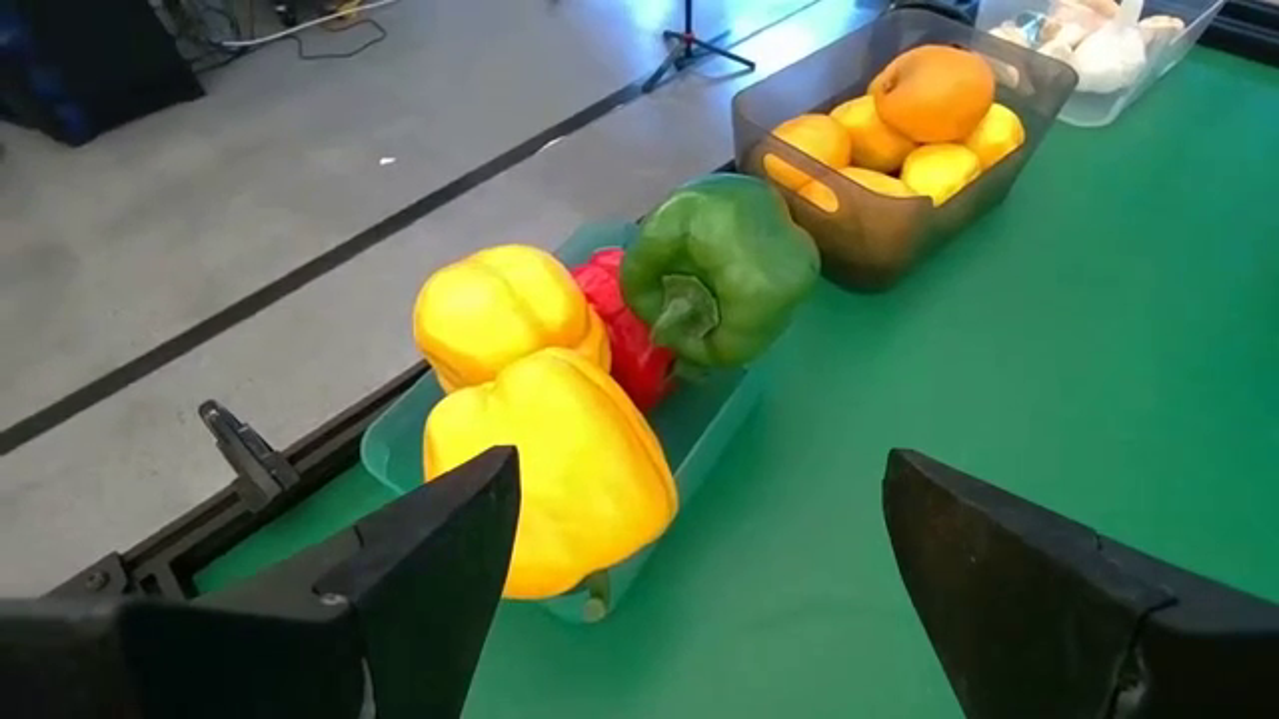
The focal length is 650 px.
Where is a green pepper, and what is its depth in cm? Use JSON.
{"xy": [722, 262], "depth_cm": 24.9}
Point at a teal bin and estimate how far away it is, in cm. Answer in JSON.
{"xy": [690, 416], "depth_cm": 34.6}
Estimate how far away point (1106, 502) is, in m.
0.32
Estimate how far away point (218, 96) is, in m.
2.22
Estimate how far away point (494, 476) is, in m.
0.09
